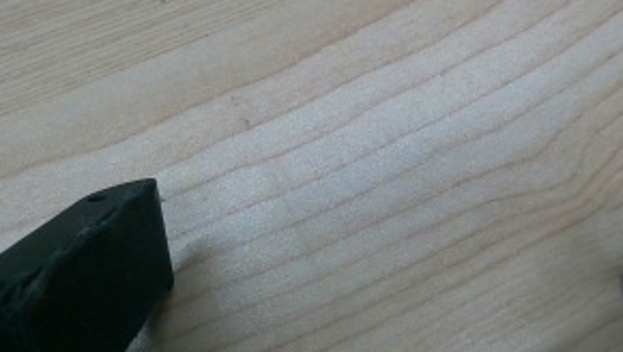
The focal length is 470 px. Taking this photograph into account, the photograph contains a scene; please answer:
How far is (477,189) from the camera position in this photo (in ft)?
0.336

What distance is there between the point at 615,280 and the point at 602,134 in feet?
0.118

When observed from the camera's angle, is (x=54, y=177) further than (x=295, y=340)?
Yes

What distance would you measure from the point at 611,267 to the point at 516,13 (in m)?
0.071

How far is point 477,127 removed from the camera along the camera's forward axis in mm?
109

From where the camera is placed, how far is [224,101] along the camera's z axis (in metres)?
0.118

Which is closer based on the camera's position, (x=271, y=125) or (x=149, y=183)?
(x=149, y=183)

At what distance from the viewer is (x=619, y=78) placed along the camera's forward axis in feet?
0.369

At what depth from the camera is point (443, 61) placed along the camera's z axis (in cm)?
11.9

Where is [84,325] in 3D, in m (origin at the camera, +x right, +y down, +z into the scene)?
(-0.030, 0.020, 0.064)

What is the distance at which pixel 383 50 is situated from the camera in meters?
0.121

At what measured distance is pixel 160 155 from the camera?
0.113 metres

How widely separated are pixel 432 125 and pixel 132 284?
0.073 m

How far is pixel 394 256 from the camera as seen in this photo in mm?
98

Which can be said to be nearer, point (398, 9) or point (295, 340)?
point (295, 340)

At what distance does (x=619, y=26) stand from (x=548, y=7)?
0.020 m

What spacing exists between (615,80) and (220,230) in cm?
10.4

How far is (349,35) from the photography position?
0.408ft

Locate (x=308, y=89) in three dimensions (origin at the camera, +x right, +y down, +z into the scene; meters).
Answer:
(0.000, -0.021, 0.118)

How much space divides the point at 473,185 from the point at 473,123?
0.054 feet

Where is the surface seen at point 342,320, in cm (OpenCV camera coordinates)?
(0.6, 2.9, 9.3)
